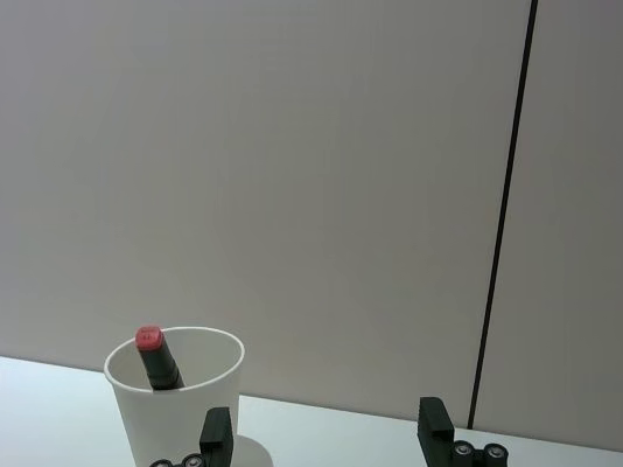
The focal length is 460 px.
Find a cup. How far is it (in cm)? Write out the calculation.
Position in the image: (162, 420)
Opposite edges: (125, 427), (239, 389)
Size in pixels = sqrt((239 - 125)^2 + (427 - 389)^2) = 120 px
Physical size ≈ 7.4 cm
Distance from the camera = focal length * physical size / size in pixels = 460 * 7.4 / 120 = 28.4 cm
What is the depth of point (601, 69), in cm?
30.0
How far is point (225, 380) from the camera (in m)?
0.29
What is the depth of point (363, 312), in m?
0.42
